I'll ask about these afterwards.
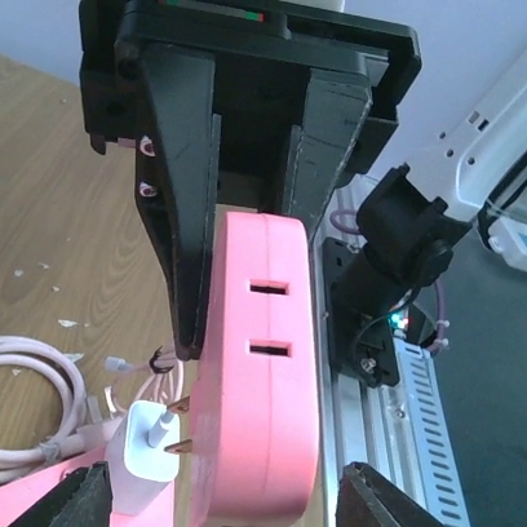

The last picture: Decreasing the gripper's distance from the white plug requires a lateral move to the left.
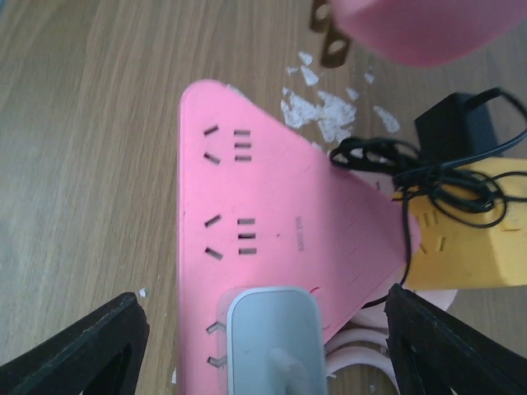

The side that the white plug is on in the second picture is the right.
